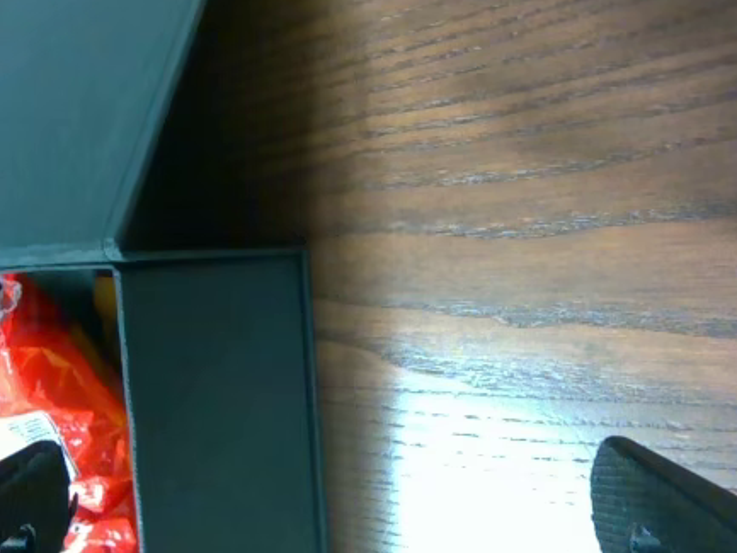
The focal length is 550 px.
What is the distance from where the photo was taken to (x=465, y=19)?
169 millimetres

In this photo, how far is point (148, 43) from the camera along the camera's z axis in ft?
0.540

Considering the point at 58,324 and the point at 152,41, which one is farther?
the point at 58,324

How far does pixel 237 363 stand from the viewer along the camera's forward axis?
176 mm

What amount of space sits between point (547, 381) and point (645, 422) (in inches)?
1.06

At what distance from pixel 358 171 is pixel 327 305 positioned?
0.162 feet

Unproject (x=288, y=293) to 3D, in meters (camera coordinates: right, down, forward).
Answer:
(-0.029, 0.006, 0.199)

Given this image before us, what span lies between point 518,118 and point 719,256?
0.063 metres

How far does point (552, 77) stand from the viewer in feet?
0.523

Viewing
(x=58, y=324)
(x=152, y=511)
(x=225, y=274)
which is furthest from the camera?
(x=58, y=324)

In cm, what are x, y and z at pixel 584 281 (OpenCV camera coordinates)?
(6.0, 0.2, 16.0)

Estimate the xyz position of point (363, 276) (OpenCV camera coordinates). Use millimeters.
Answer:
(-2, 0, 193)

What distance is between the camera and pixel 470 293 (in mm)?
175

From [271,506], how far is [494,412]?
8.2cm

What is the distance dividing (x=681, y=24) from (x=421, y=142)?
0.073 m

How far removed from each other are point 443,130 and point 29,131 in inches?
5.57

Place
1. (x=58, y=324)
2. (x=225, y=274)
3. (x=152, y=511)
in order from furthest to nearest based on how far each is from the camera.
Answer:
1. (x=58, y=324)
2. (x=225, y=274)
3. (x=152, y=511)

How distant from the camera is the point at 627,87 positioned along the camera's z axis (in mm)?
151

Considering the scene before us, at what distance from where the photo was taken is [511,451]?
173 mm

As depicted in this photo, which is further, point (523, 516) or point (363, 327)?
point (363, 327)

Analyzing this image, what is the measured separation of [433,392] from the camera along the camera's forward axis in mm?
184

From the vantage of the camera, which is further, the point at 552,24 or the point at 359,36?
the point at 359,36

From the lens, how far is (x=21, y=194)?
0.552ft
